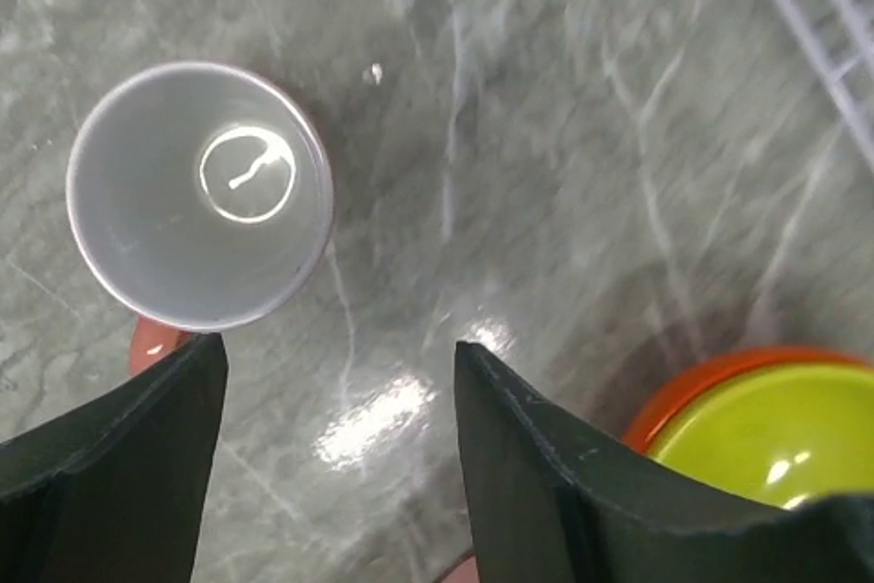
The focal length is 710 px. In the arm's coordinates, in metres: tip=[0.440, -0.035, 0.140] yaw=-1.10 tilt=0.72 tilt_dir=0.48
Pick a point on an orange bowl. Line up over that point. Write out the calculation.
Orange bowl: pixel (669, 402)
Going straight down, the gripper lands at: (356, 264)
Gap right in the image ~ 0.104 m
Gap up in the image ~ -0.037 m
Image right, in the arm's axes = (cos(yaw), sin(yaw)) = (cos(-1.10), sin(-1.10)) = (0.454, -0.891)
Image up, in the arm's axes = (-sin(yaw), cos(yaw)) = (0.891, 0.454)
Move = gap right * image right + gap up * image up = 0.104 * (0.454, -0.891) + (-0.037) * (0.891, 0.454) = (0.014, -0.109) m
Target = tip + move = (0.440, -0.035) + (0.014, -0.109) = (0.454, -0.144) m
Length of the move = sqrt(0.014**2 + (-0.109)**2) = 0.110 m
Lined up to begin with (within 0.02 m)? 0.110 >= 0.02, so no
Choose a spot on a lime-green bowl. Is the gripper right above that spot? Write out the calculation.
Lime-green bowl: pixel (787, 434)
Going straight down, the gripper lands at: (356, 264)
Gap right in the image ~ 0.156 m
Gap up in the image ~ -0.055 m
Image right, in the arm's axes = (cos(yaw), sin(yaw)) = (cos(-1.10), sin(-1.10)) = (0.454, -0.891)
Image up, in the arm's axes = (-sin(yaw), cos(yaw)) = (0.891, 0.454)
Move = gap right * image right + gap up * image up = 0.156 * (0.454, -0.891) + (-0.055) * (0.891, 0.454) = (0.022, -0.164) m
Target = tip + move = (0.440, -0.035) + (0.022, -0.164) = (0.462, -0.199) m
Length of the move = sqrt(0.022**2 + (-0.164)**2) = 0.165 m
Lined up (within 0.02 m)? 0.165 >= 0.02, so no
